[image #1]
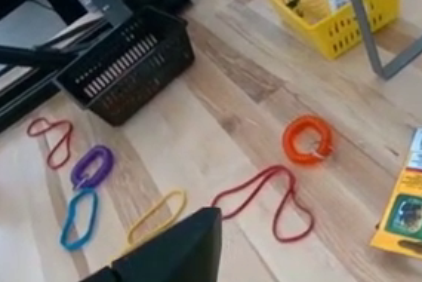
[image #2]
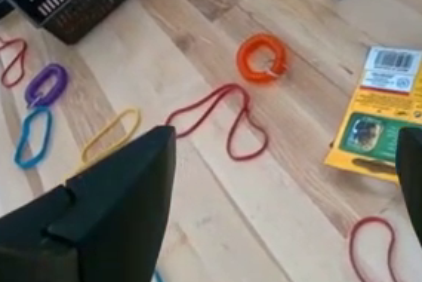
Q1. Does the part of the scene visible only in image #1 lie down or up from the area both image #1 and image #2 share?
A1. Up.

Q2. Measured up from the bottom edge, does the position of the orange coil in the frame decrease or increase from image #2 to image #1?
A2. Decrease.

